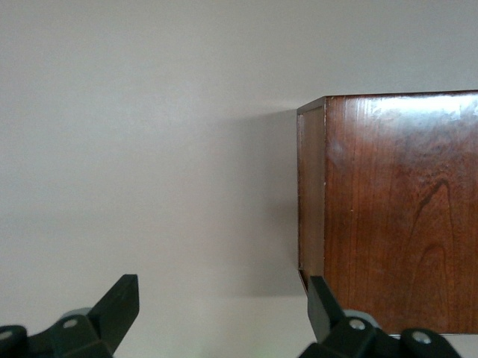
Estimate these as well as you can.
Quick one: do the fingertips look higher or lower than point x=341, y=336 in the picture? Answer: In the picture, the fingertips appear higher than point x=341, y=336.
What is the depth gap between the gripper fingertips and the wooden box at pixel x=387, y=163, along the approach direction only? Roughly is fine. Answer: Close to 22 centimeters.
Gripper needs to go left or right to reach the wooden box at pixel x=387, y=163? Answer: The wooden box at pixel x=387, y=163? right.
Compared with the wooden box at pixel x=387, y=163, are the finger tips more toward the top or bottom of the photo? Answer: The finger tips are closer to the bottom edge than the wooden box at pixel x=387, y=163.
